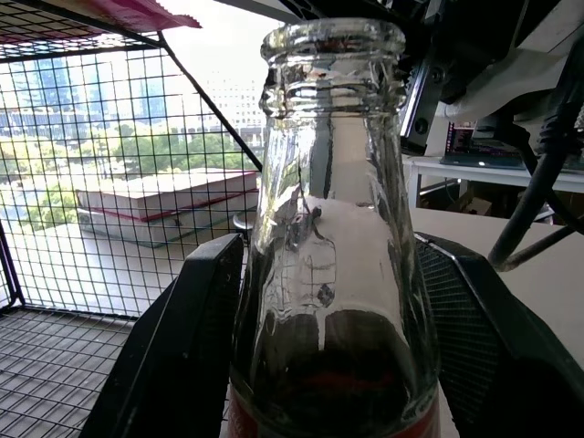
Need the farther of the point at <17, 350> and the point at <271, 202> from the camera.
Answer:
point at <17, 350>
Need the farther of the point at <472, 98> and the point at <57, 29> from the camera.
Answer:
point at <57, 29>
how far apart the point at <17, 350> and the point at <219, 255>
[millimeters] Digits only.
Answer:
266
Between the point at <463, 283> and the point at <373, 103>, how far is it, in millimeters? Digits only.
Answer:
39
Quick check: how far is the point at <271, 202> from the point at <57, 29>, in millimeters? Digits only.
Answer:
186
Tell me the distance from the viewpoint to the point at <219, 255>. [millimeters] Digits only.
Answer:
76
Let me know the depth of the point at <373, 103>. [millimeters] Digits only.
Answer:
71
